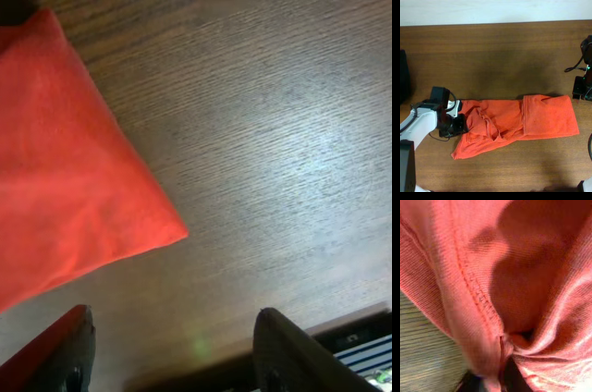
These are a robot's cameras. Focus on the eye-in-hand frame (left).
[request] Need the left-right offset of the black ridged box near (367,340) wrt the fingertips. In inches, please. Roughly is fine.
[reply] right: 7 in
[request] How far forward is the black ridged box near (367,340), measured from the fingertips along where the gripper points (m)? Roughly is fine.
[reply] approximately 0.18 m
